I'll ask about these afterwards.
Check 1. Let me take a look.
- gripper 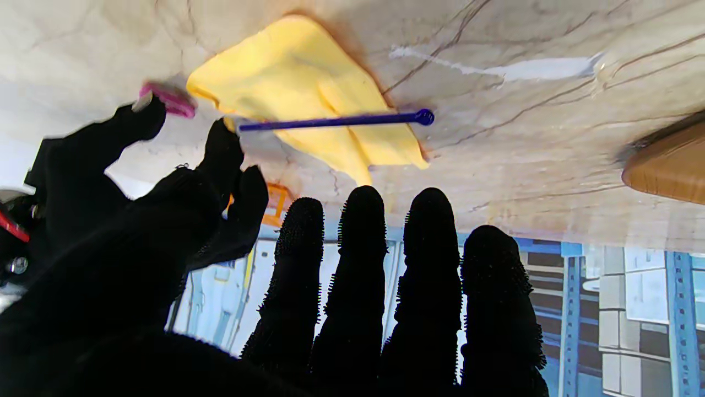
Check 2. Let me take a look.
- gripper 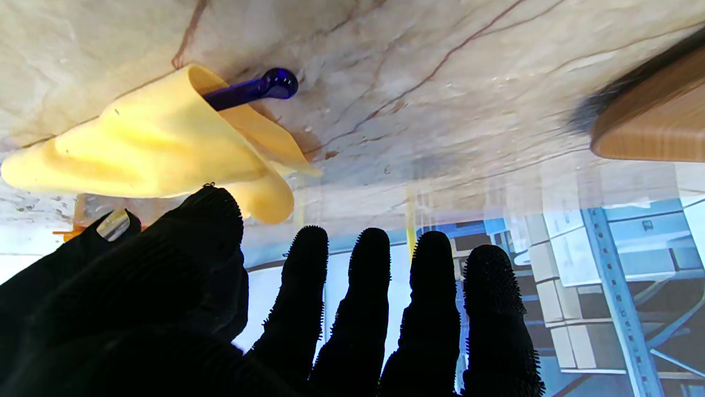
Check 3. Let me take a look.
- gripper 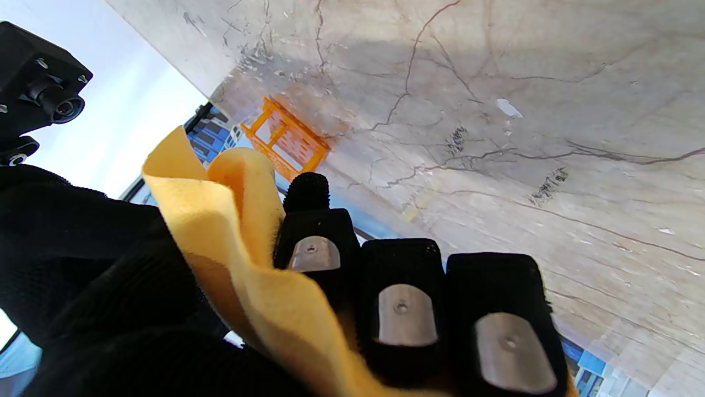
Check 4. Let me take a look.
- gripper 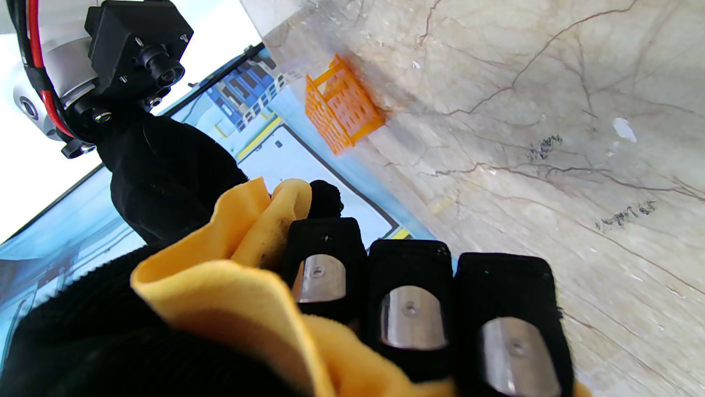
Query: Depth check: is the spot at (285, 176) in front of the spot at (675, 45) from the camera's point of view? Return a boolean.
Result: false
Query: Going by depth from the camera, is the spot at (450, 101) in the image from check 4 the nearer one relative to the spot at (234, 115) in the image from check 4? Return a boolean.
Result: true
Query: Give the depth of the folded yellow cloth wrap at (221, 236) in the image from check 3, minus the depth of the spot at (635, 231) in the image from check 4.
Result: -0.09 m
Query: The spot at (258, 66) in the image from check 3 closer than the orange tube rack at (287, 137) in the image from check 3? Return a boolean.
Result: true
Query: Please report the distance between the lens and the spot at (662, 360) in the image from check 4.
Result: 0.21 m
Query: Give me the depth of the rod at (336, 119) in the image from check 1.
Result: 0.21 m
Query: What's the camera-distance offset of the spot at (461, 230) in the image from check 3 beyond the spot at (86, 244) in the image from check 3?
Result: 0.20 m
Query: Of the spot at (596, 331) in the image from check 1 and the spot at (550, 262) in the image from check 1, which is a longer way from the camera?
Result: the spot at (550, 262) in the image from check 1
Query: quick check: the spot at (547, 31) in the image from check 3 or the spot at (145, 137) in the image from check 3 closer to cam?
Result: the spot at (547, 31) in the image from check 3
